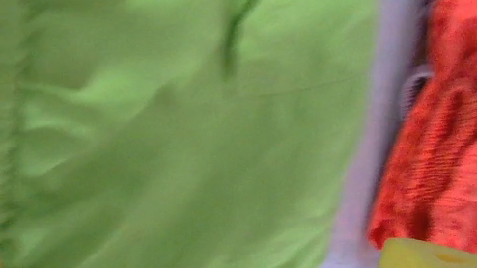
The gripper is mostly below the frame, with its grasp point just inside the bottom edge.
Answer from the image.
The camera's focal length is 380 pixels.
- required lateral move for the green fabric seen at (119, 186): Left
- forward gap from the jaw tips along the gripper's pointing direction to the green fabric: 4.3 cm
